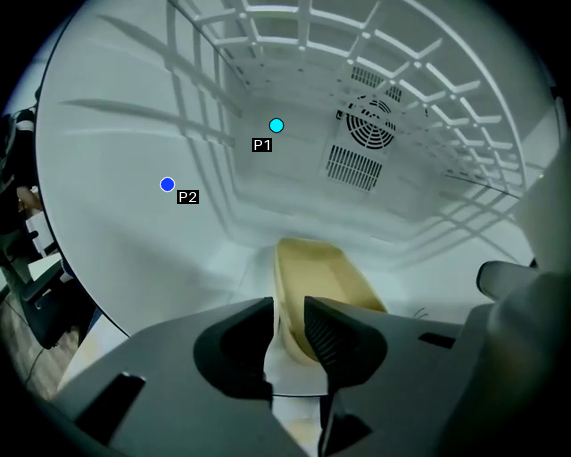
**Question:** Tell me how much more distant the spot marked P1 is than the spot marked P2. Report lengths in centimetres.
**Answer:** 8.8

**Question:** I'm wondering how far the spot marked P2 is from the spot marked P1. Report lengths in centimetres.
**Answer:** 16.5

